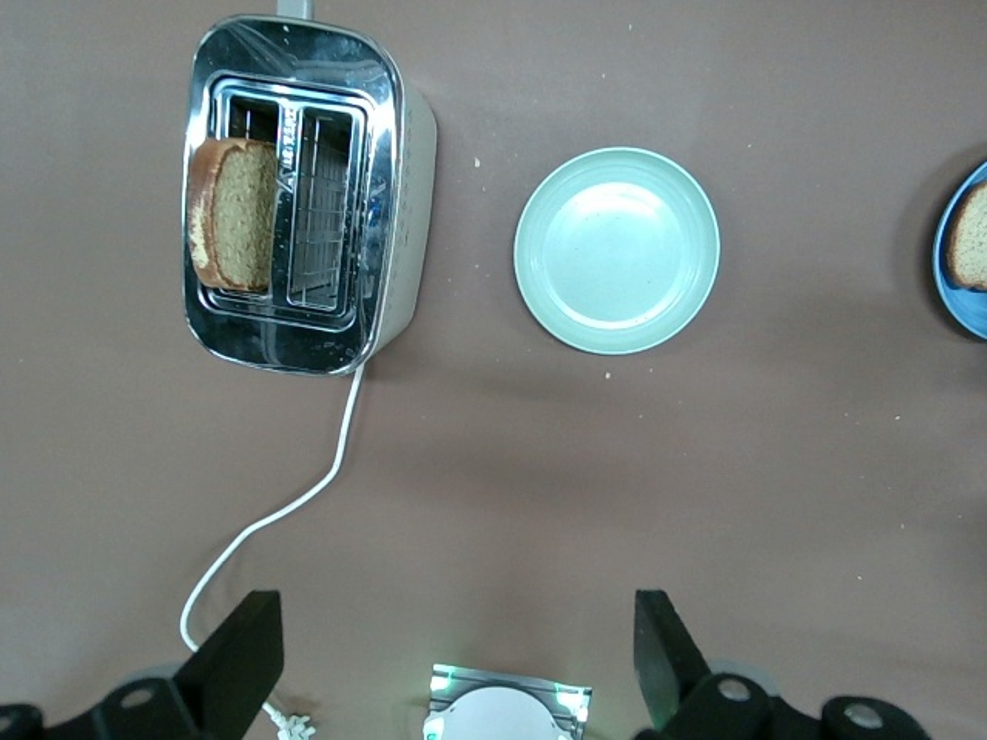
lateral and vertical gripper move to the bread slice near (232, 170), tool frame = left 17 centimeters, up 18 centimeters
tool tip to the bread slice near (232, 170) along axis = 25 centimeters
